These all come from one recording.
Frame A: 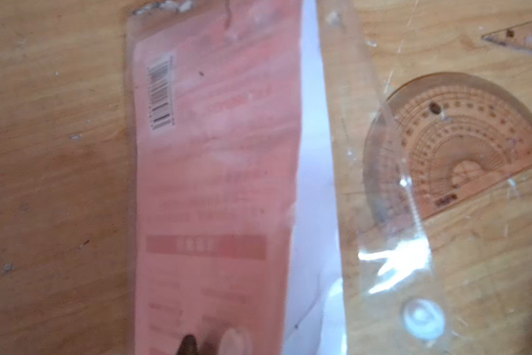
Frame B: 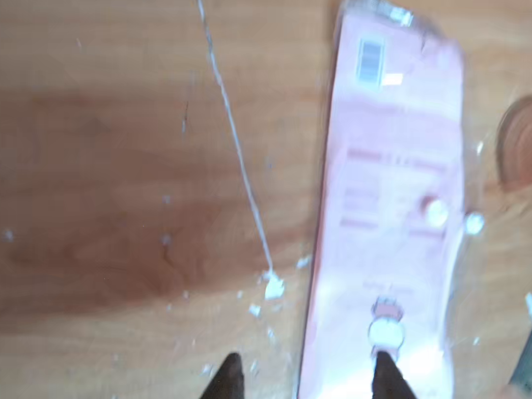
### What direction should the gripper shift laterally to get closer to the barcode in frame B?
right

